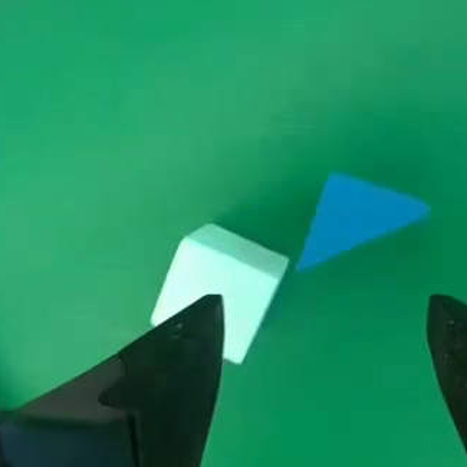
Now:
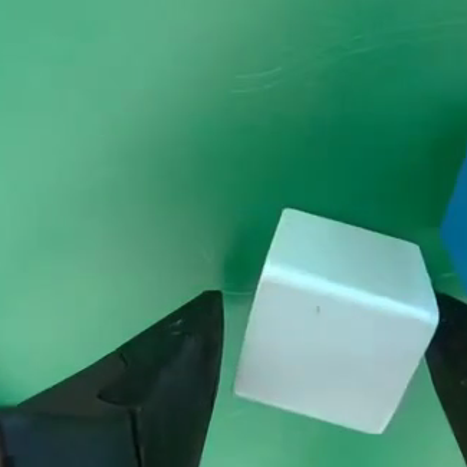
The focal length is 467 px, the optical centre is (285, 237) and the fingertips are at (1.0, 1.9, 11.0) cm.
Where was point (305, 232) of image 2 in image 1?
[214, 229]
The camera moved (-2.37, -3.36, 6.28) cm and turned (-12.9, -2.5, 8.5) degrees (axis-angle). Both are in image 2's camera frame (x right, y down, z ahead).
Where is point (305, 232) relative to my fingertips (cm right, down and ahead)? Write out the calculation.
Match in image 1: (214, 229)
Lens distortion: small
With the camera's turn undone = (214, 229) rotated by (12.9, 2.5, -8.5) degrees = (225, 132)
Shift in y = 132 - 232 = -100 px
Pixels from centre = 132 - 237 = -105 px
Depth = (focal length · move down - pixels from centre · move ahead) / shift = (467 · (-3.36) - (-105) · 6.28) / (-100) = (-1569.12 - (-659.4)) / (-100) = -909.72 / (-100) = 9.1 cm
Right of the camera = (x - centre x) · depth / focal length = (305 - 285) · 9.1 / 467 = 0.4 cm
Down from the camera = (y - centre y) · depth / focal length = (232 - 237) · 9.1 / 467 = -0.1 cm
From the fingertips = (right, down, depth) - fingertips = (0.4, -0.1, 9.1) - (1.0, 1.9, 11.0) = (-0.6, -2.0, -1.9) cm
Would the fingertips close on that exact spot? no
